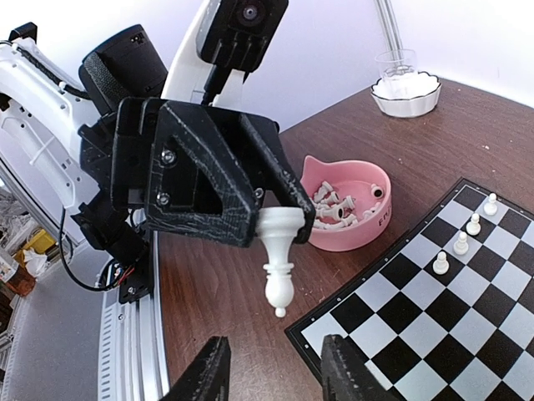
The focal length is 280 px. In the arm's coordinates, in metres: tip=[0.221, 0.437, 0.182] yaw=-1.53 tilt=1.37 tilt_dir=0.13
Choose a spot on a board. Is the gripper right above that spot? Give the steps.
Board: at (449, 336)
Where the gripper would land: below the picture
Gap right in the picture ≈ 0.094 m
Gap up in the picture ≈ 0.039 m
Picture right, in the arm's axes = (cos(yaw), sin(yaw)) = (cos(-1.53), sin(-1.53)) = (0.041, -0.999)
Picture up, in the arm's axes = (-sin(yaw), cos(yaw)) = (0.999, 0.041)
Move = gap right × picture right + gap up × picture up = 0.094 × (0.041, -0.999) + 0.039 × (0.999, 0.041) = (0.043, -0.092) m
Target = tip + move = (0.221, 0.437) + (0.043, -0.092) = (0.264, 0.345) m
Length of the move = √(0.043² + (-0.092)²) = 0.102 m
Lined up (within 0.02 m)? 0.102 ≥ 0.02, so no
